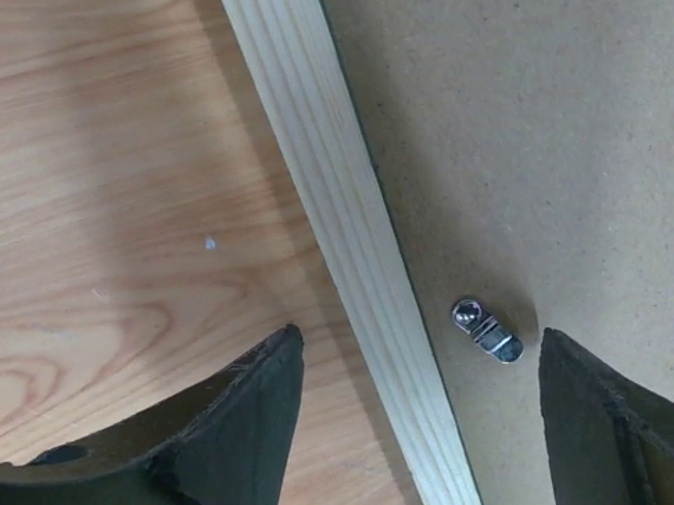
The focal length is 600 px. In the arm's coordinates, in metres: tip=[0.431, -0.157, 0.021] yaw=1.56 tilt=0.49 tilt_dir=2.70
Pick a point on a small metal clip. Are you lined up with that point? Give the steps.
Small metal clip: pixel (472, 317)
Going straight down, the gripper lands at: (418, 341)
Gap right in the picture ≈ 0.013 m
Gap up in the picture ≈ 0.004 m
Picture right, in the arm's axes = (cos(yaw), sin(yaw)) = (cos(1.56), sin(1.56)) = (0.011, 1.000)
Picture up, in the arm's axes = (-sin(yaw), cos(yaw)) = (-1.000, 0.011)
Move = gap right · picture right + gap up · picture up = 0.013 · (0.011, 1.000) + 0.004 · (-1.000, 0.011) = (-0.004, 0.013) m
Target = tip + move = (0.431, -0.157) + (-0.004, 0.013) = (0.427, -0.144) m
Length of the move = √((-0.004)² + 0.013²) = 0.014 m
Lined up (within 0.02 m)? 0.014 < 0.02, so yes
